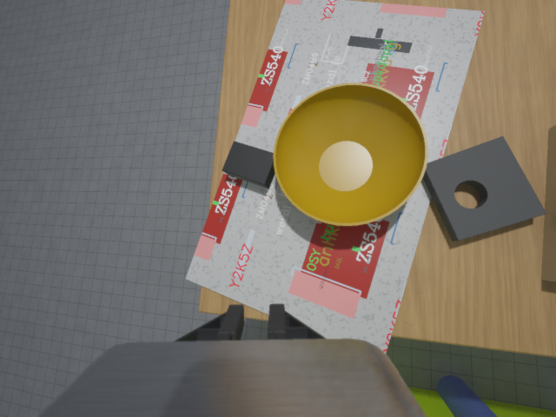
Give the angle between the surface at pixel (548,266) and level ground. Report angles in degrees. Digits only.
90
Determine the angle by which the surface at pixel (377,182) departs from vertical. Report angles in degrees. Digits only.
56
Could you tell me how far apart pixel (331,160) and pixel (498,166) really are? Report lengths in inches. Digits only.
7
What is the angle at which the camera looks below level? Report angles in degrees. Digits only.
74
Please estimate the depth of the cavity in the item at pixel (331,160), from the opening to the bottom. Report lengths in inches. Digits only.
2
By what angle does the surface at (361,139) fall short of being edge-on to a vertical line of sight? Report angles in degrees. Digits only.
59
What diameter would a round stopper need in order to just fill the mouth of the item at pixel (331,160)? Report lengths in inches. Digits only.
6
